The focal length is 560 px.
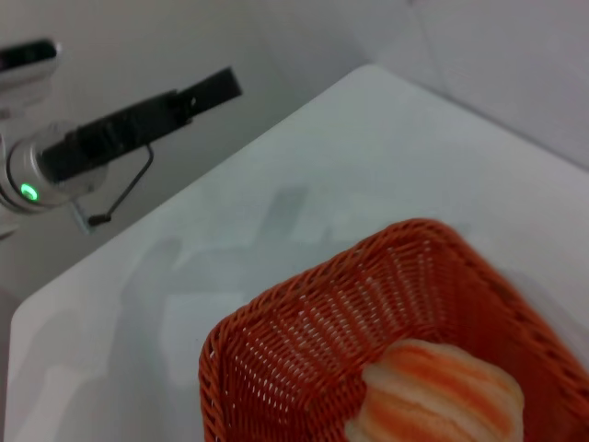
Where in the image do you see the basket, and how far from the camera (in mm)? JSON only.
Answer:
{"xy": [294, 349], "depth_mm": 432}

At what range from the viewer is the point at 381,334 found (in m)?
0.45

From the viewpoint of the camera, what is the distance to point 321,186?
0.61 meters

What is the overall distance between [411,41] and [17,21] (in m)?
0.55

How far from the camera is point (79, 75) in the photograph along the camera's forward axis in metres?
0.84

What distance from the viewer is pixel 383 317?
447 mm

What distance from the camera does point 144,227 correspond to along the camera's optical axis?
724 mm

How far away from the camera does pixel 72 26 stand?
0.81 meters

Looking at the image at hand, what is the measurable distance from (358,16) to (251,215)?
28.2cm

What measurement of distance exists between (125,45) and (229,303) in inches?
19.83

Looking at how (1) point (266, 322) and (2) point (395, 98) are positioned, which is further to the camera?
(2) point (395, 98)

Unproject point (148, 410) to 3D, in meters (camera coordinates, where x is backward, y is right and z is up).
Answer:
(-0.504, -0.136, -0.169)

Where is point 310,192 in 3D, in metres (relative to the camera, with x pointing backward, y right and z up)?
(-0.613, 0.011, 0.032)

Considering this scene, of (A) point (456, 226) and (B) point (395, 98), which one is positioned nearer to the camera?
(A) point (456, 226)

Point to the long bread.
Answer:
(442, 396)

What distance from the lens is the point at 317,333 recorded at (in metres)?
0.43

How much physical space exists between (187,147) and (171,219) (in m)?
0.32

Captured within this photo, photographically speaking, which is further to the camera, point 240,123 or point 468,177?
point 240,123

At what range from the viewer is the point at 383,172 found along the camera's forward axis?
0.58 m
